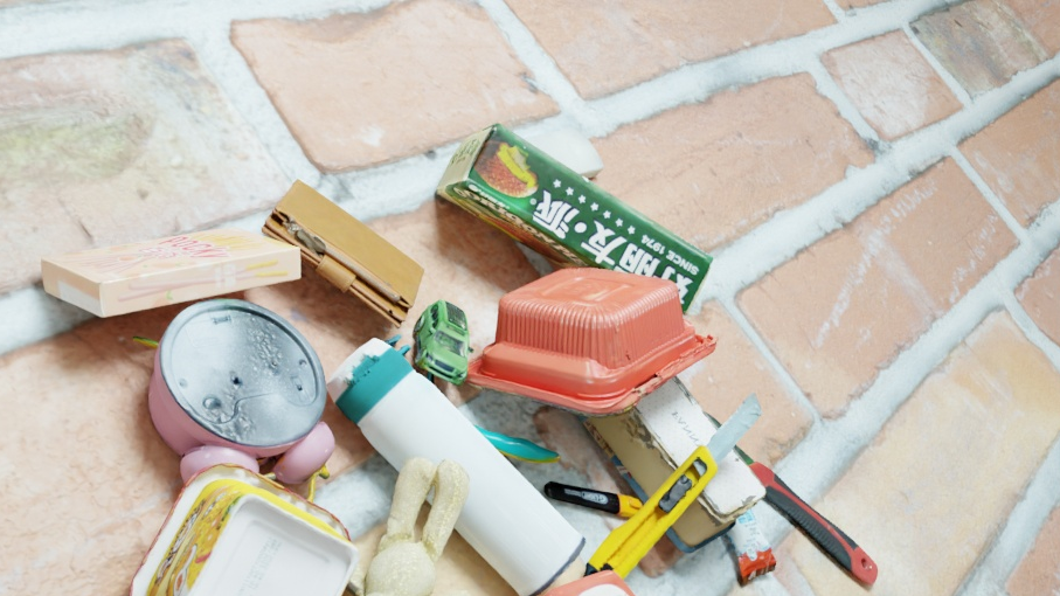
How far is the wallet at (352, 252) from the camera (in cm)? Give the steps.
Edge pixels: (276, 204), (414, 303)
Real span parallel to the image plane ≈ 13.6 cm
Span in the image = √((414 - 276)² + (303 - 204)²) = 170 px
Focal length ≈ 1070 px
Depth = focal length × real span / span in the image = 1070 × 13.6 / 170 = 85.6 cm
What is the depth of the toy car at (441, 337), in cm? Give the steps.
Edge pixels: (442, 300), (442, 381)
Real span parallel to the image plane ≈ 6.6 cm
Span in the image = 381 - 300 = 81 px
Depth = focal length × real span / span in the image = 1070 × 6.6 / 81 = 87.2 cm
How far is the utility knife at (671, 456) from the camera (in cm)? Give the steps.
Edge pixels: (752, 395), (589, 570)
Real span parallel to the image plane ≈ 19.5 cm
Span in the image = √((752 - 589)² + (570 - 395)²) = 239 px
Depth = focal length × real span / span in the image = 1070 × 19.5 / 239 = 87.3 cm
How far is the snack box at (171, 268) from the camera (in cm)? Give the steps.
Edge pixels: (47, 292), (300, 250)
Real span parallel to the image plane ≈ 18.0 cm
Span in the image = √((300 - 47)² + (292 - 250)²) = 256 px
Depth = focal length × real span / span in the image = 1070 × 18.0 / 256 = 75.2 cm
